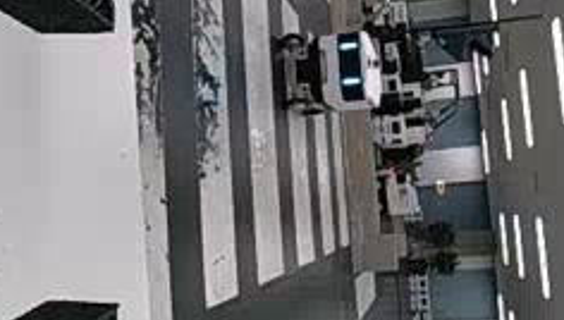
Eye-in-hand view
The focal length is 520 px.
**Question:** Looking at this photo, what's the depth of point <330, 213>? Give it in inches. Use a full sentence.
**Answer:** The camera is separated from point <330, 213> by 216.6 in.

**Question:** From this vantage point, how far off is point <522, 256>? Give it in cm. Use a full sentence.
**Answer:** The distance from the camera to point <522, 256> is 960.0 cm.

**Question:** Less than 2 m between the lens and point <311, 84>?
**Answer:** no

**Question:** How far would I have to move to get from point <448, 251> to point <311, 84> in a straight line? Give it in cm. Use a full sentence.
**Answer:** The actual distance between point <448, 251> and point <311, 84> is close to 1148.0 cm.

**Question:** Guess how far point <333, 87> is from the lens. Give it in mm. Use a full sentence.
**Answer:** The distance between the lens and point <333, 87> is 3949 mm.

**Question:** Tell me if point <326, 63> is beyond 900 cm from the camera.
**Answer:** no

